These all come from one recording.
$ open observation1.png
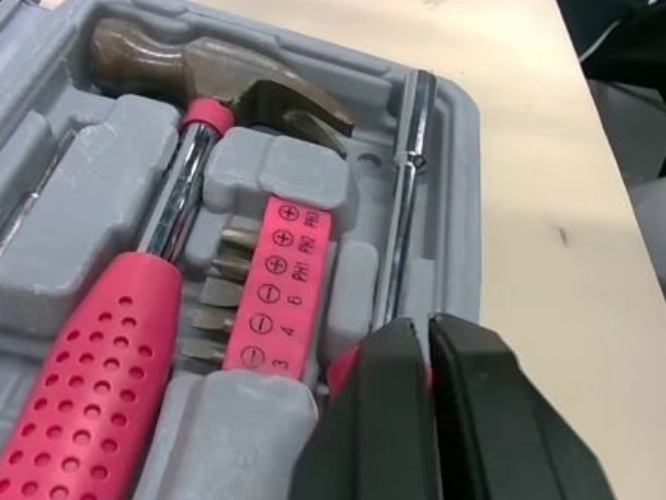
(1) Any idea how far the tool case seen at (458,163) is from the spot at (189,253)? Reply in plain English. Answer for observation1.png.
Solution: Close to 7.1 cm.
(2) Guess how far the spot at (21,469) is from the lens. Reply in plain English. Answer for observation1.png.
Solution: The depth is 9.2 cm.
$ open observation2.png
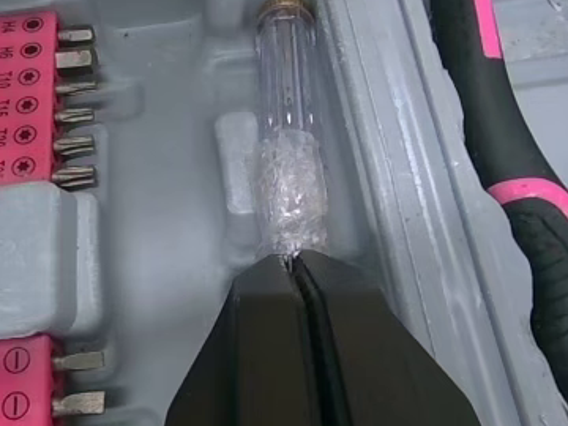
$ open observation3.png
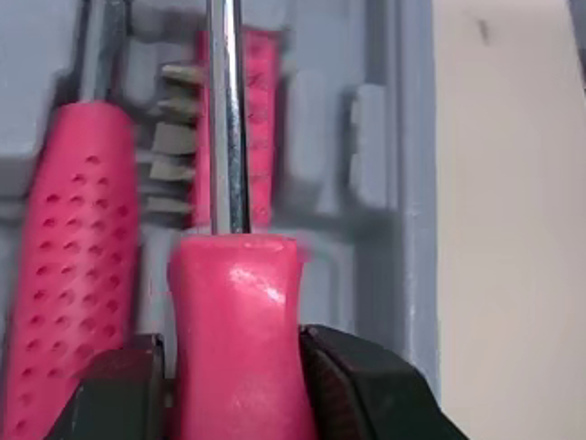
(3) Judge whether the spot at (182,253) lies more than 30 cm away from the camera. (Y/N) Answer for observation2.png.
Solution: N
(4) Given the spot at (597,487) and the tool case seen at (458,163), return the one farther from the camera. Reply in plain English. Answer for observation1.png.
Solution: I think the tool case seen at (458,163).
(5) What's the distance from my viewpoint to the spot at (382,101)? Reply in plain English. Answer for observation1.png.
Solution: Approximately 18.2 cm.
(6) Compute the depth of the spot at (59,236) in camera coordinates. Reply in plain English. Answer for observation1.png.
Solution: About 12.1 cm from the camera.
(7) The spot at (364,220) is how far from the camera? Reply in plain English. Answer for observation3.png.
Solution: 14.8 cm.
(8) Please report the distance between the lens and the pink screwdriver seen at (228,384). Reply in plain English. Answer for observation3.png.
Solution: 8.1 cm.
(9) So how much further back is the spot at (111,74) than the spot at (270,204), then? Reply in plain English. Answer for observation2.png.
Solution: 3.2 cm farther.
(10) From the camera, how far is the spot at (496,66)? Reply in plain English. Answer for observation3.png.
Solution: The spot at (496,66) sits about 21.1 cm away.
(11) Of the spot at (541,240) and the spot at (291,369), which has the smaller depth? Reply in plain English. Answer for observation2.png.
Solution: The spot at (291,369), it seems.
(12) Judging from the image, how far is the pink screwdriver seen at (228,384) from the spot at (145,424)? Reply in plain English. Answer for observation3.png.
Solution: ~1.5 cm
